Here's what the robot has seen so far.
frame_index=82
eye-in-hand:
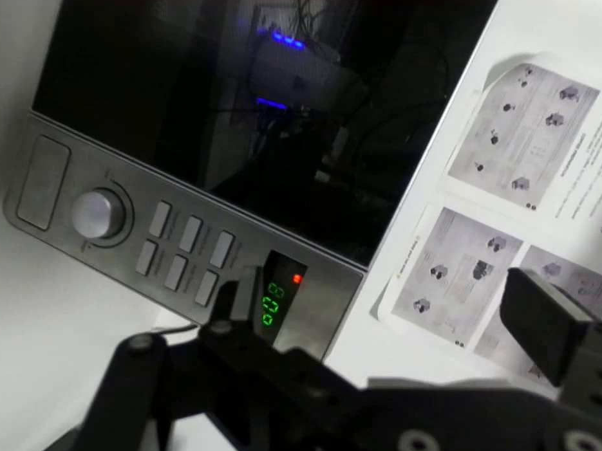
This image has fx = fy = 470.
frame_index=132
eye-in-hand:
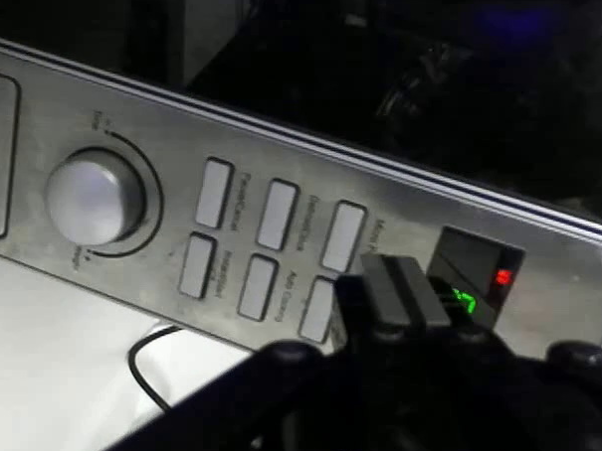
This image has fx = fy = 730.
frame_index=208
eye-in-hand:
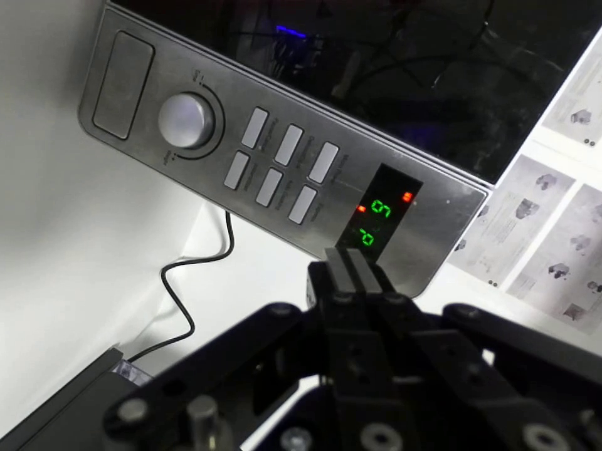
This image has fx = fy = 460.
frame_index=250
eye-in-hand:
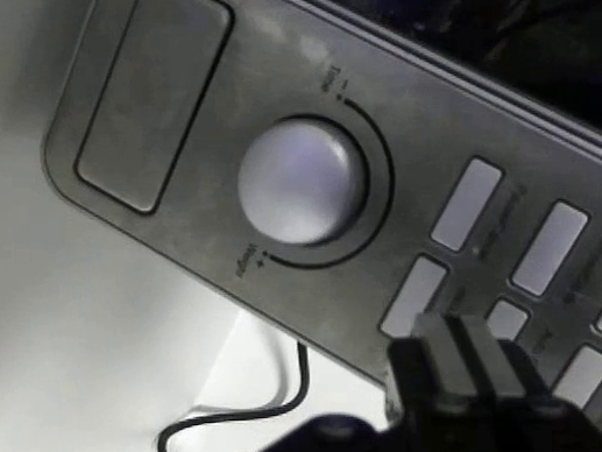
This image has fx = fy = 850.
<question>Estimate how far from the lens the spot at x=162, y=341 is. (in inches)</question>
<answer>20.5 in</answer>
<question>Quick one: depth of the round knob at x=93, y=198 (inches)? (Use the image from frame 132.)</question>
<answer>9.2 in</answer>
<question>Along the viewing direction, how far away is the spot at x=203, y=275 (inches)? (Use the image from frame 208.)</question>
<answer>30.1 in</answer>
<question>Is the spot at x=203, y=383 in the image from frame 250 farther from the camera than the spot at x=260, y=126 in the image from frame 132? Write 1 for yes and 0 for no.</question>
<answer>1</answer>
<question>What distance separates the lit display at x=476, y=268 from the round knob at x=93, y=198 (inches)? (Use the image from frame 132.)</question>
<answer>4.8 in</answer>
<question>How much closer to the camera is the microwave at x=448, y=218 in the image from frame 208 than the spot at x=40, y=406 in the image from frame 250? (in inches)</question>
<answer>6.0 in</answer>
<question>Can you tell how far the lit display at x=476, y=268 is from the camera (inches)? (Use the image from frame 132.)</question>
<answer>8.6 in</answer>
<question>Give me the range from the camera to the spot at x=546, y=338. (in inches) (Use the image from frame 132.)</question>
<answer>8.6 in</answer>
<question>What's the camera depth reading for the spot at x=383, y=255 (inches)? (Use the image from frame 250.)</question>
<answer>8.4 in</answer>
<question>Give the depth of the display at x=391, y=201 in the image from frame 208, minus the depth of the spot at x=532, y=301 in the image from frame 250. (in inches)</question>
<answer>1.8 in</answer>
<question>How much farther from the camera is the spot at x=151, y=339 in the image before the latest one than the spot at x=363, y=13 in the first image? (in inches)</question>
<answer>22.6 in</answer>
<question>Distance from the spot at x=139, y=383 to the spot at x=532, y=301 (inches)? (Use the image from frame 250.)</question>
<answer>14.4 in</answer>
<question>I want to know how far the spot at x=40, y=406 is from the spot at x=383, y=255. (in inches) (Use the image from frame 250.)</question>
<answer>9.5 in</answer>
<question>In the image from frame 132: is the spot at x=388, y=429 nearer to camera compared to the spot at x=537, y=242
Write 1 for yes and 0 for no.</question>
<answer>1</answer>
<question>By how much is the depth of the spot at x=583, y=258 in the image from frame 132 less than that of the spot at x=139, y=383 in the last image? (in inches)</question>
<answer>12.4 in</answer>
